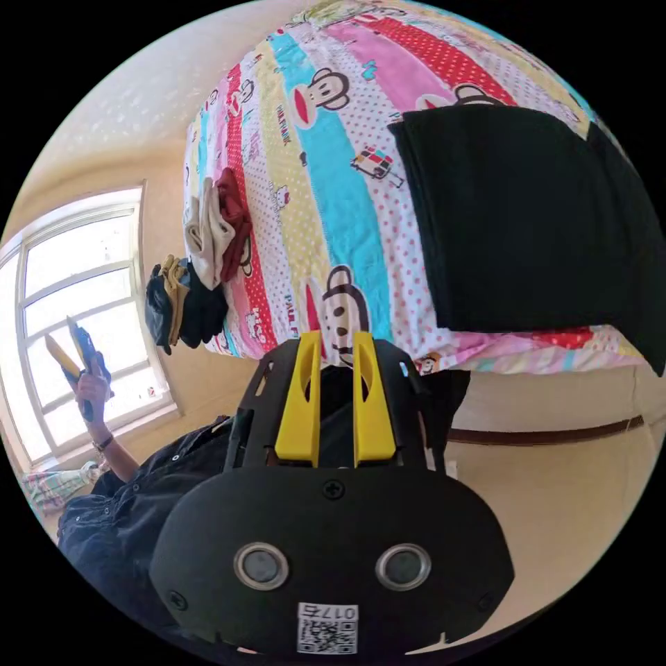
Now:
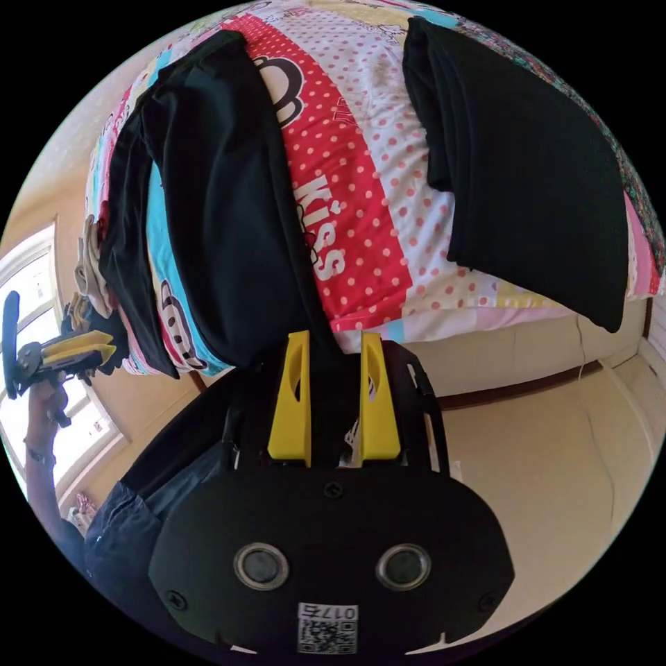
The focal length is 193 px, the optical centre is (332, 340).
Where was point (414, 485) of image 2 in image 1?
on the gripper
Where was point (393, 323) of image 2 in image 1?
[568, 361]
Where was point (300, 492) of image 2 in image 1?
on the gripper
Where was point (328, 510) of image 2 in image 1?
on the gripper
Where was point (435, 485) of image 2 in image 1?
on the gripper
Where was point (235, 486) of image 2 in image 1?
on the gripper
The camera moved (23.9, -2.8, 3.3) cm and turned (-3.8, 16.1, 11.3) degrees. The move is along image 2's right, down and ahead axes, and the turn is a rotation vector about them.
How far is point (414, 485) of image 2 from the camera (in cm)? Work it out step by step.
Match in image 1: it moves with the camera, so can't triangulate
Depth ≈ 4.4 cm
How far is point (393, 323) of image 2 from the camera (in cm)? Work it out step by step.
Match in image 1: (568, 361)
Lens distortion: too large to triangulate
Depth ≈ 22.0 cm
